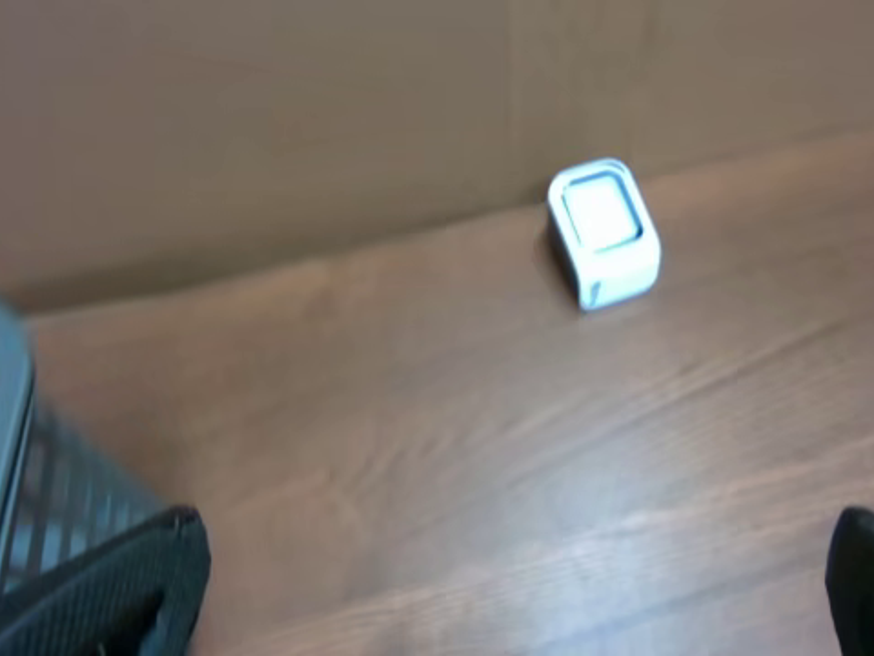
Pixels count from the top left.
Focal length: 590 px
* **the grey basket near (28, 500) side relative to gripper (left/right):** left
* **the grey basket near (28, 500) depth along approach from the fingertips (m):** 0.145
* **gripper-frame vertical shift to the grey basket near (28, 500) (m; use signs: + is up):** -0.125
